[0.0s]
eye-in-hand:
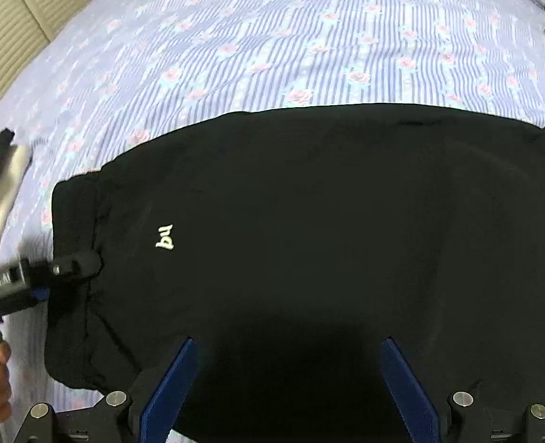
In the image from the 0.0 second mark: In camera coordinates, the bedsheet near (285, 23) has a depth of twelve inches.
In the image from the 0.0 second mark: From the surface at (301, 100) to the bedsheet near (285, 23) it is six inches.
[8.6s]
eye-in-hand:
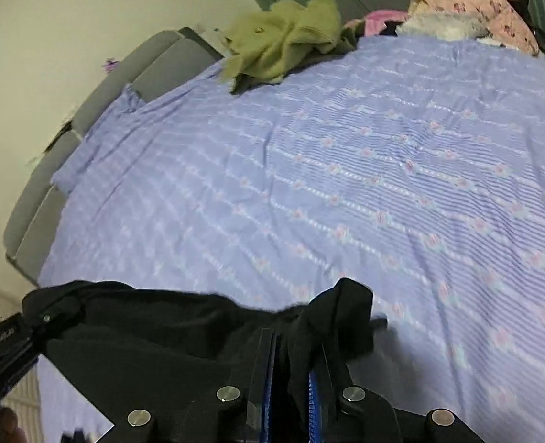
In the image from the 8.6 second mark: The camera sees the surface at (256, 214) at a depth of twenty inches.
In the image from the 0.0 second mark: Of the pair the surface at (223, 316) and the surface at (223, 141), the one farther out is the surface at (223, 141).
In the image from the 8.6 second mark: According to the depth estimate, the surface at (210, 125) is thirty-five inches from the camera.
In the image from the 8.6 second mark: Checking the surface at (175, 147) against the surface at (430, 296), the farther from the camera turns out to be the surface at (175, 147).
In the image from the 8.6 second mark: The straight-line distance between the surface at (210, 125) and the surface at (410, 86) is twenty-four inches.
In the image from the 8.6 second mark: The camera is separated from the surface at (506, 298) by nine inches.
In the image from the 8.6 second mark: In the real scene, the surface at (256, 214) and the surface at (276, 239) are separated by three inches, point to point.
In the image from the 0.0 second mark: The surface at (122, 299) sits seven inches from the camera.
